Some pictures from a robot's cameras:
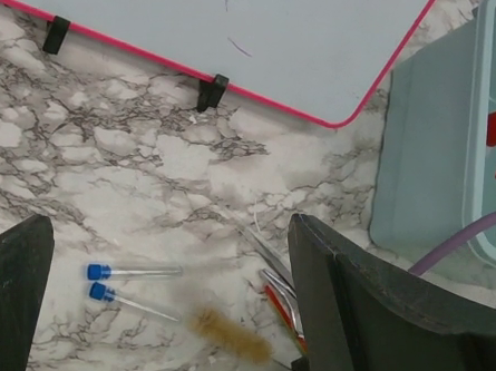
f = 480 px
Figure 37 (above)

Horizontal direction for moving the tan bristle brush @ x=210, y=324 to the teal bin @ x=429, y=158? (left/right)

Right

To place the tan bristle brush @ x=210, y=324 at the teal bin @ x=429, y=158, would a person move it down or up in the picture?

Up

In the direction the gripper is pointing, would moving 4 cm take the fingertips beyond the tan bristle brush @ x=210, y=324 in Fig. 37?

No

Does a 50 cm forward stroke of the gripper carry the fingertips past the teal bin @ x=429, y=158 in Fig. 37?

Yes

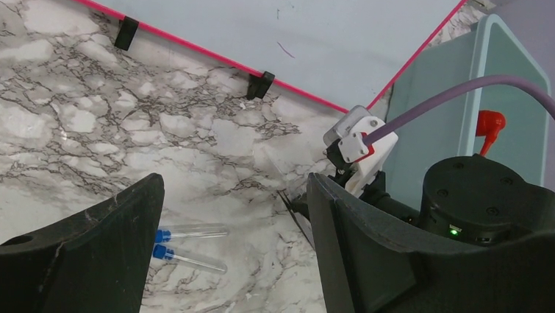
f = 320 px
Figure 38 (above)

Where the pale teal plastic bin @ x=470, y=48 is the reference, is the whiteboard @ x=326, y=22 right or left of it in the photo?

Left

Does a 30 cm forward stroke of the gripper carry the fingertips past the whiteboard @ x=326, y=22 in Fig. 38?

Yes

